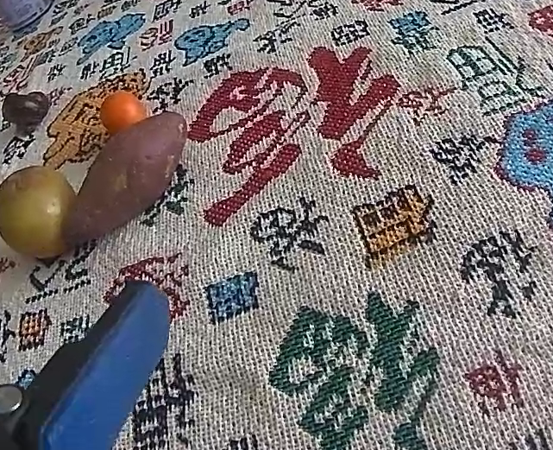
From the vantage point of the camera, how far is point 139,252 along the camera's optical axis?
263mm

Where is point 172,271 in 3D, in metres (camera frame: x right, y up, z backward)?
(-0.049, -0.023, -0.248)

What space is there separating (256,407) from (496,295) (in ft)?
0.320

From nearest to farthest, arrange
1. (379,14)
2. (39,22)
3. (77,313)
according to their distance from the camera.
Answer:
(77,313) < (379,14) < (39,22)

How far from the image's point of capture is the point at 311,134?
27.2 cm

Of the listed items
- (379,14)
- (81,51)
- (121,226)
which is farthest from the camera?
(81,51)

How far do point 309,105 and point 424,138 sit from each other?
0.247 feet

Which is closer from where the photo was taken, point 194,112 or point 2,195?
point 2,195

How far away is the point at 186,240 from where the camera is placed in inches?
10.08

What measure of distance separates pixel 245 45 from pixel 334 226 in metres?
0.180

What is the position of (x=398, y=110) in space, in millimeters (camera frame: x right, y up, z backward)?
(61, 58, -259)

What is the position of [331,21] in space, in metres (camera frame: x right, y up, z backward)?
(0.035, 0.135, -0.334)

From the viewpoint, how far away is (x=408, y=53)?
28.4 centimetres

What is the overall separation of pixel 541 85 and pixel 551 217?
83 mm

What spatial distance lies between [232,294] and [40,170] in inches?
5.21

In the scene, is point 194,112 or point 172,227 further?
point 194,112

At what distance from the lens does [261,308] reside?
218 mm

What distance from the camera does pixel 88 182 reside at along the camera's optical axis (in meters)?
0.266

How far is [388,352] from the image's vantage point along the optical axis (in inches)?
7.33

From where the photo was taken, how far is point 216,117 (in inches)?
12.30

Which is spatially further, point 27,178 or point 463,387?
point 27,178

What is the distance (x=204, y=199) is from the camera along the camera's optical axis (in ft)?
0.886

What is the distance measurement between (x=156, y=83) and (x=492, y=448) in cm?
31.3
